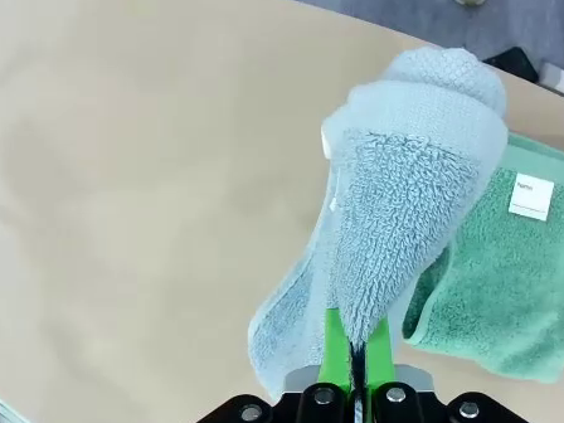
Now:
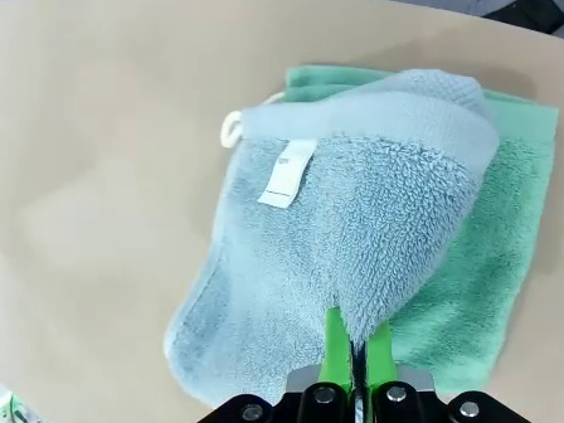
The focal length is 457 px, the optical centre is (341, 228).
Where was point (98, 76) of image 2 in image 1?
[223, 75]
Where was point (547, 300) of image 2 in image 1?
out of view
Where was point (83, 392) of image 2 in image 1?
[117, 399]
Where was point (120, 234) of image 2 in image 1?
[222, 238]
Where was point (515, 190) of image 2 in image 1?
out of view
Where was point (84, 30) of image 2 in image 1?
[209, 24]
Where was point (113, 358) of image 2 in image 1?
[176, 364]
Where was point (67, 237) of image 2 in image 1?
[141, 234]
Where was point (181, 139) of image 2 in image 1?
[324, 156]
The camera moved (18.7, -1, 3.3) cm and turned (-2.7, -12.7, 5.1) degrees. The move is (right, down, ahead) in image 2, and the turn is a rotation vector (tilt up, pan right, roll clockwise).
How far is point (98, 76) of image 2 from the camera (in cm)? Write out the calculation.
In image 1: (223, 75)
Lens distortion: too large to triangulate
Depth ≈ 35.6 cm
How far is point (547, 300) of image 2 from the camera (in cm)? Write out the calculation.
In image 1: out of view, so can't triangulate
Depth ≈ 27.1 cm
